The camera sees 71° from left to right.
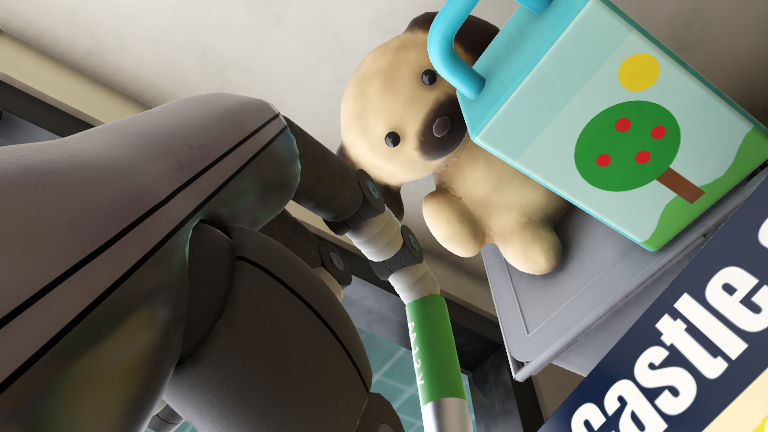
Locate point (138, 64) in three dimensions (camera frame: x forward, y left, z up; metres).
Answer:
(0.718, 0.329, 0.203)

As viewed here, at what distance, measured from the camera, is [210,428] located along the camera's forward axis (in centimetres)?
7.9

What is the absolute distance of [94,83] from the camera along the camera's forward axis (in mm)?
719

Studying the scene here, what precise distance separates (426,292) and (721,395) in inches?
5.80

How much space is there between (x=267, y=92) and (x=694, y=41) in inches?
22.78

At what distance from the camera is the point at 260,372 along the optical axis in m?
0.076

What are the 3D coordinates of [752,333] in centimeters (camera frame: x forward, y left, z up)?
(22.8, -15.7, -5.0)

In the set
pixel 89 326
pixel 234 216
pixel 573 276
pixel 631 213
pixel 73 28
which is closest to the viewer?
pixel 89 326

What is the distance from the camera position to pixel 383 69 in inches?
20.62

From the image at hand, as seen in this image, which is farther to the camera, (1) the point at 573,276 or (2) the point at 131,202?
(1) the point at 573,276

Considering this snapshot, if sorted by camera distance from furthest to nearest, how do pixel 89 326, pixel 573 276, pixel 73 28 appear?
pixel 73 28 → pixel 573 276 → pixel 89 326

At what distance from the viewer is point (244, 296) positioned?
0.246 ft

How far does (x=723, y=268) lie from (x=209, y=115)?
25.1 cm

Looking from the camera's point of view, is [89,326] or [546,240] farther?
[546,240]

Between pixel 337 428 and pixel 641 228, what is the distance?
1.409 feet

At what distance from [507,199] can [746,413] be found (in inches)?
14.60

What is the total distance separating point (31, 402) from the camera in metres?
0.048

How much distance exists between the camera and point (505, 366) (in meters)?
0.820

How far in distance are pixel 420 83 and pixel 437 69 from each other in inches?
3.96

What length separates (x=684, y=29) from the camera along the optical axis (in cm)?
70.3

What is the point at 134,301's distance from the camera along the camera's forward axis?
0.194 feet

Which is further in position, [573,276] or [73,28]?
[73,28]

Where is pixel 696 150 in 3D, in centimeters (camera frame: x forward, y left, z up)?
(40.8, -23.8, 5.0)
